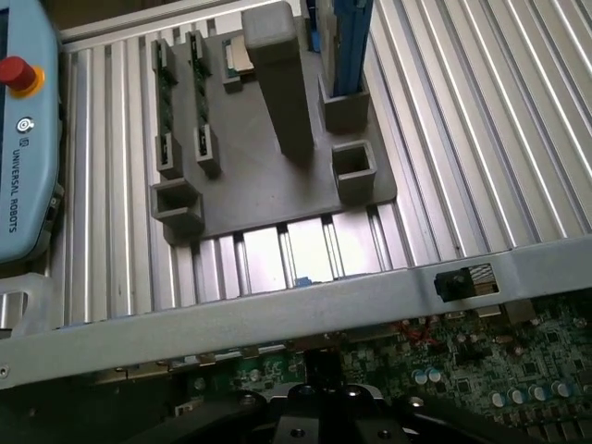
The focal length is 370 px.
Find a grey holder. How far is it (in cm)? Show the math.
Location: (354, 164)
Edges: (335, 177), (375, 168)
Size in pixels = √((375 − 335)² + (177 − 168)²) = 41 px
Physical size ≈ 3.1 cm
Depth = focal length × physical size ÷ size in pixels = 370 × 3.1 ÷ 41 = 28.0 cm
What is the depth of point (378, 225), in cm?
30.8
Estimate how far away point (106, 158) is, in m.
0.358
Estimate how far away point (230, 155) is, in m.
0.333
